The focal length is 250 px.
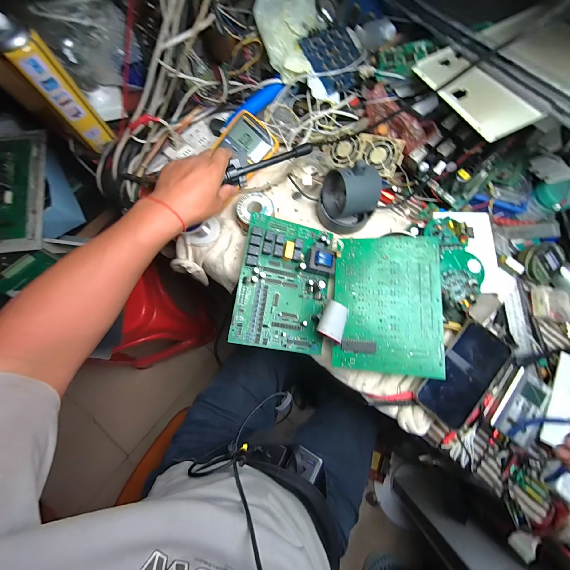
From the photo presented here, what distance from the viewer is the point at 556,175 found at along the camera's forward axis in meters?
0.427

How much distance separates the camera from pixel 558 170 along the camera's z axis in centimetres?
43.1

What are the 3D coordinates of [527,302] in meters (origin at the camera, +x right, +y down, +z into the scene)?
(0.433, 0.032, 0.442)

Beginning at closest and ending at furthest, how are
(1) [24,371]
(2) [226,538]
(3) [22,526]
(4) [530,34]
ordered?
1. (3) [22,526]
2. (1) [24,371]
3. (2) [226,538]
4. (4) [530,34]

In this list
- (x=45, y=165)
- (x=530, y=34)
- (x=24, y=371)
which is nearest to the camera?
(x=24, y=371)

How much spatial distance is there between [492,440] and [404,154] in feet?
1.645

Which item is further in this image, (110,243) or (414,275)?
(414,275)

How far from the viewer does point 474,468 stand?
1.311ft

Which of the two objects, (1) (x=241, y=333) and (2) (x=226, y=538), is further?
(1) (x=241, y=333)

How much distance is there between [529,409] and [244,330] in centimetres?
46.6

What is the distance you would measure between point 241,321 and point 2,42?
1.688 ft

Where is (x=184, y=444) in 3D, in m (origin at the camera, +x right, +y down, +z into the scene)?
(-0.194, 0.308, 0.477)

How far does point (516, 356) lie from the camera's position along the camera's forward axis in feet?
1.390

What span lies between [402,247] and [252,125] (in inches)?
13.92

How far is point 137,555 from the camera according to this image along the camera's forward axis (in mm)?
204

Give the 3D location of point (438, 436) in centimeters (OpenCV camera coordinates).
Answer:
(25.6, 25.3, 41.2)

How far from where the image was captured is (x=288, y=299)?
0.430 meters

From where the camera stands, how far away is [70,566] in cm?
17.2

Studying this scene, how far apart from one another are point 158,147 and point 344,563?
1471 mm

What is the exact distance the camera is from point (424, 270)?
1.289ft

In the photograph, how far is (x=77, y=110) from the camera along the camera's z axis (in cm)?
44.7

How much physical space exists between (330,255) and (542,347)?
0.408 m

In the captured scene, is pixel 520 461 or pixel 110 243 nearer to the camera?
pixel 110 243
